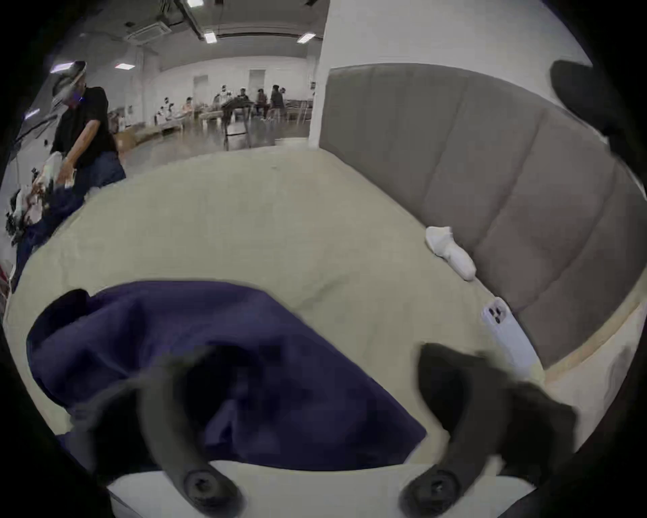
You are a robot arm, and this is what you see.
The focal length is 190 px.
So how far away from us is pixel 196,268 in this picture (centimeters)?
23.4 cm from the camera.
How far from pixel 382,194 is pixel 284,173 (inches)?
Around 11.1 in.
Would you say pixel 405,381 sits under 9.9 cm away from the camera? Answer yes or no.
no
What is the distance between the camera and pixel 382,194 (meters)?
Roughly 0.488 m.
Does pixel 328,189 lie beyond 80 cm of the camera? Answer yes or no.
no
